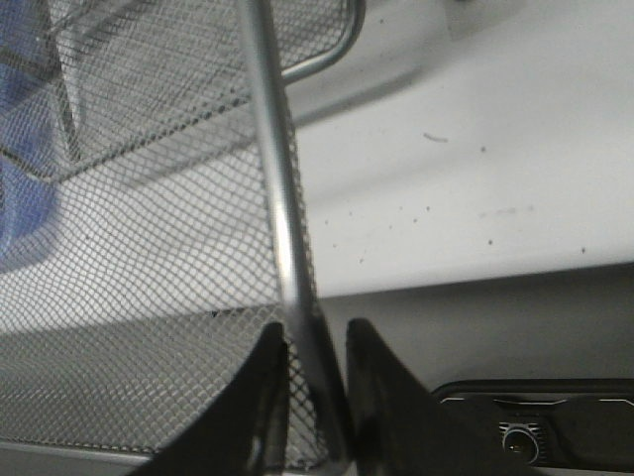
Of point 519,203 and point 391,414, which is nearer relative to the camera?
point 391,414

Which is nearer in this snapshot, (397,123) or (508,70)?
(508,70)

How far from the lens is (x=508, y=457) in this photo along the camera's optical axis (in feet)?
0.204

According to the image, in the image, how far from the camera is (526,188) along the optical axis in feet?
0.606

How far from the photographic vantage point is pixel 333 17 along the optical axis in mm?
224

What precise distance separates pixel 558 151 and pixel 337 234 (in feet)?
0.320

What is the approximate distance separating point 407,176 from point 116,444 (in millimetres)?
165

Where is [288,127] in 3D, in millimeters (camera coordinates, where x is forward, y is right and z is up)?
(87, -4, 18)

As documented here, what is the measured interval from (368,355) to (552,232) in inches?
4.63

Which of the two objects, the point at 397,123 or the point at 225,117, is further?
the point at 225,117

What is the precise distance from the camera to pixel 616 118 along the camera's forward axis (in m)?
0.169

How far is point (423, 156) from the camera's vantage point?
0.206 metres

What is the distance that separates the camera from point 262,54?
0.280 feet

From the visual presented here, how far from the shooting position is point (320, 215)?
23.4 cm

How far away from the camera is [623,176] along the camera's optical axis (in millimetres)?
168

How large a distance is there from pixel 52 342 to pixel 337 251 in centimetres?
16.8

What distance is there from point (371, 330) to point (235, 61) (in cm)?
17.2

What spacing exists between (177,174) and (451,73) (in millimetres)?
156

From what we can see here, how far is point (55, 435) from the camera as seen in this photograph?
213mm

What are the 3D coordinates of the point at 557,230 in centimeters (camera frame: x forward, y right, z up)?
(17.9, 8.9, -0.1)

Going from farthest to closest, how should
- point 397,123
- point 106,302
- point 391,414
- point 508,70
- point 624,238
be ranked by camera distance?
point 106,302, point 397,123, point 508,70, point 624,238, point 391,414

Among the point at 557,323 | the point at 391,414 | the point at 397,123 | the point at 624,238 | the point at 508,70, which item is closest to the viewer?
the point at 391,414

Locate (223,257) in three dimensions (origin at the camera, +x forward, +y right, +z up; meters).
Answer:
(0.256, -0.047, -0.016)
